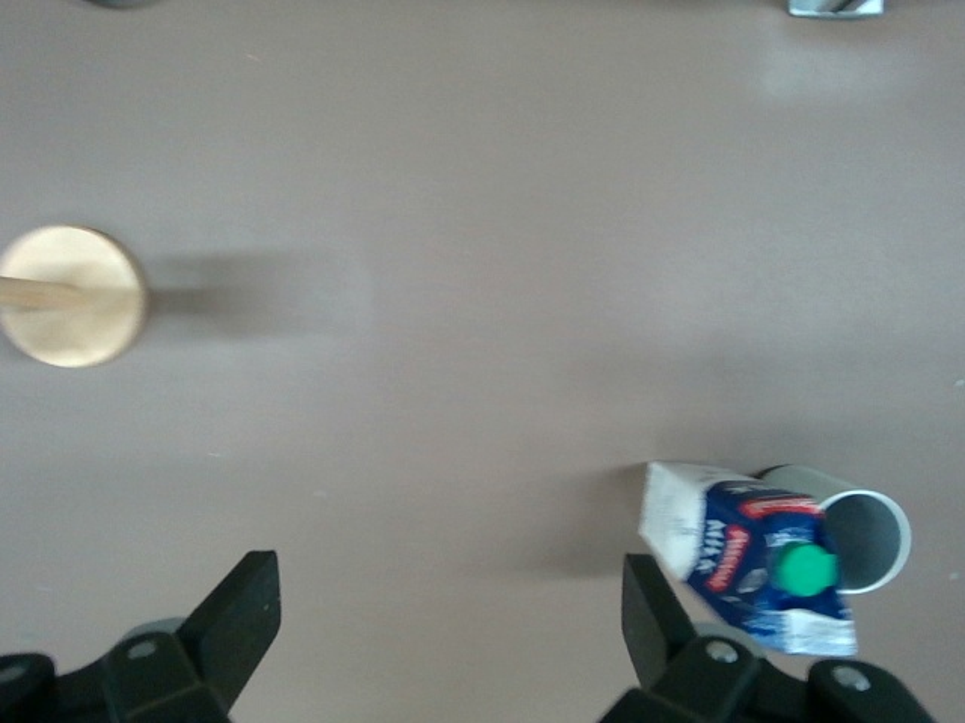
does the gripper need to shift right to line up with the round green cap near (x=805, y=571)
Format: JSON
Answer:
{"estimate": true}
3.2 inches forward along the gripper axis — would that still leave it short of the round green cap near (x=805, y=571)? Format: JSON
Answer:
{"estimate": true}
